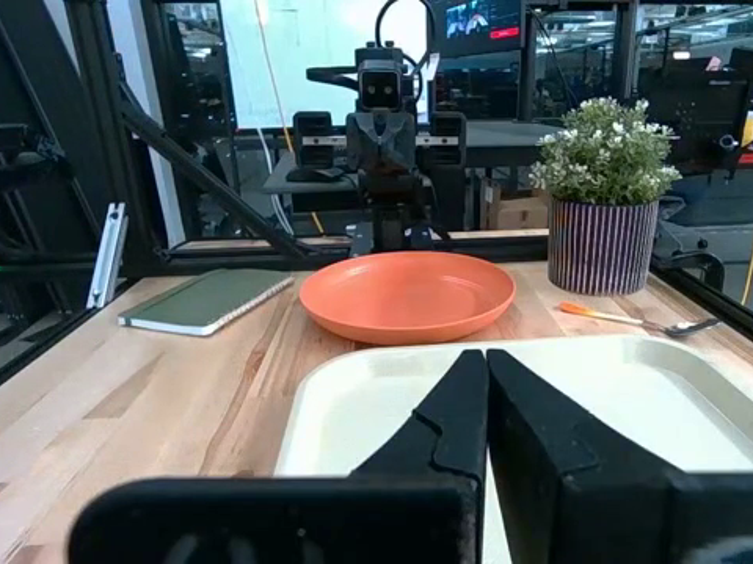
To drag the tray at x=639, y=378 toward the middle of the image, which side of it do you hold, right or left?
Left
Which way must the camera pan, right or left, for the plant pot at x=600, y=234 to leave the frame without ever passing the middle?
Left
